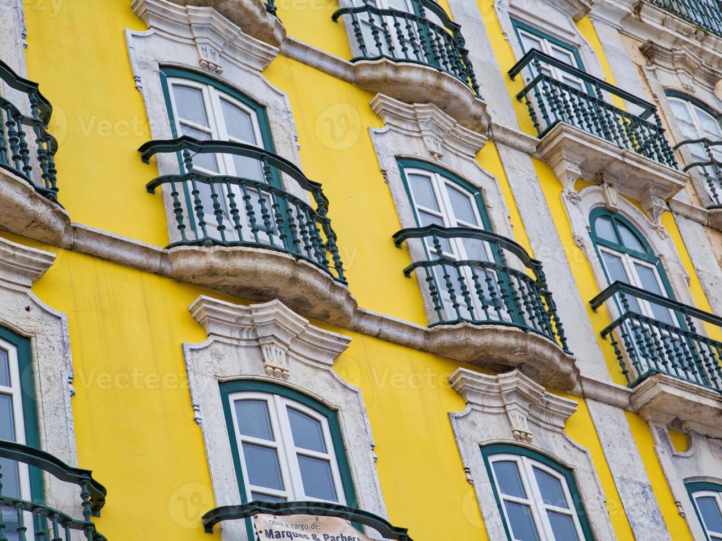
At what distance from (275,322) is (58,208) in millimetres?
2081

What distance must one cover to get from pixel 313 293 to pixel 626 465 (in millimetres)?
3948

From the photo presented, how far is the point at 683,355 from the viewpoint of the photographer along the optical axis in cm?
1460

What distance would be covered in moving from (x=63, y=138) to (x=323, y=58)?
3.98 meters

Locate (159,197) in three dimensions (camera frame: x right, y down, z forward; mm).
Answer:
(-1775, -641, 11147)

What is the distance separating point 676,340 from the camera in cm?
1425

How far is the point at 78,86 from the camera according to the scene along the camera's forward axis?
1152 centimetres

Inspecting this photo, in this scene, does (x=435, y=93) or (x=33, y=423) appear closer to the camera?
(x=33, y=423)

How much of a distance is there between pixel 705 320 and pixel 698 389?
1.52m

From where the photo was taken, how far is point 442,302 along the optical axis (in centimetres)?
1243

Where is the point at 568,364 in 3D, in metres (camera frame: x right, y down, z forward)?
(2.09, 0.95, 12.68)

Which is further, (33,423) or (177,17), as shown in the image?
(177,17)

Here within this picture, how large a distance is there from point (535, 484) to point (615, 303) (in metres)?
3.37

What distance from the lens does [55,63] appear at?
11534 mm

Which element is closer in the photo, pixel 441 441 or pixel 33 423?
pixel 33 423

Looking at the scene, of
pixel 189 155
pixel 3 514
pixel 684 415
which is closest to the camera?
pixel 3 514

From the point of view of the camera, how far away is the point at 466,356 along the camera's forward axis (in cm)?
1214

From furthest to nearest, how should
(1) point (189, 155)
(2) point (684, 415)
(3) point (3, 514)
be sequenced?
(2) point (684, 415)
(1) point (189, 155)
(3) point (3, 514)

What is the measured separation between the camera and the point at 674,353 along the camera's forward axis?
1498 cm

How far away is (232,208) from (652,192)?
731 cm

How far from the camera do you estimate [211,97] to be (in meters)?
12.6

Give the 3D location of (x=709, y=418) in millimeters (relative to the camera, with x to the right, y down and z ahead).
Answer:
(3799, 1617, 13690)

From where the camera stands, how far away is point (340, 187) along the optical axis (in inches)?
505
